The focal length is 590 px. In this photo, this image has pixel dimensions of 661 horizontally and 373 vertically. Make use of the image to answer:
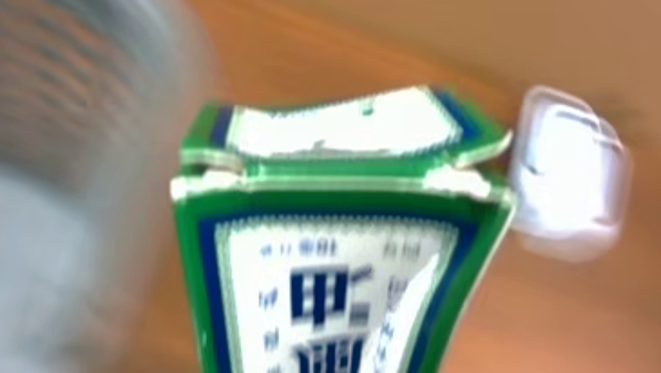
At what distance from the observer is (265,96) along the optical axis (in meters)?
0.583

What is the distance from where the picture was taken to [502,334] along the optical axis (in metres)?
0.587

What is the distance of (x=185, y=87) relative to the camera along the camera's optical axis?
555 millimetres

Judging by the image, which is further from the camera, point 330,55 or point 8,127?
point 330,55

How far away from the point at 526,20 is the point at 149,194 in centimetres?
41.2

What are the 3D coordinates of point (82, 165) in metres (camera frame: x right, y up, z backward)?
(-0.211, 0.018, -0.495)

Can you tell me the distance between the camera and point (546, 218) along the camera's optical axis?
0.617 m

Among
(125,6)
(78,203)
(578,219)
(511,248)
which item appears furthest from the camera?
(578,219)

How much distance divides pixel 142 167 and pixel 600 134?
1.496 ft

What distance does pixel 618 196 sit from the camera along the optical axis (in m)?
0.712

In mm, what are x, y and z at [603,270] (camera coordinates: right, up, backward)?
(308, -95, -663)

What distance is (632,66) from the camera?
25.56 inches

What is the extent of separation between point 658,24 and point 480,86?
0.187 m

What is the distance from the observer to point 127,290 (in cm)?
47.5

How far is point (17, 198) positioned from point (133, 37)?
0.608ft

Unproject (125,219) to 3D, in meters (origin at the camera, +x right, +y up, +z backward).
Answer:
(-0.173, -0.028, -0.494)

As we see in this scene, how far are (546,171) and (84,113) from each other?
17.33 inches

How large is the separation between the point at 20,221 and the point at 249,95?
0.235 m

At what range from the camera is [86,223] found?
0.479 m

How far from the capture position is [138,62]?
21.46 inches

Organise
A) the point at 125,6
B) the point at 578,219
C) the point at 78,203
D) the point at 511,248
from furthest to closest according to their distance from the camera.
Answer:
the point at 578,219
the point at 511,248
the point at 125,6
the point at 78,203

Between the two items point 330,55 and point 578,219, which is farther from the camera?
point 578,219

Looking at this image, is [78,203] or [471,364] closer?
[78,203]
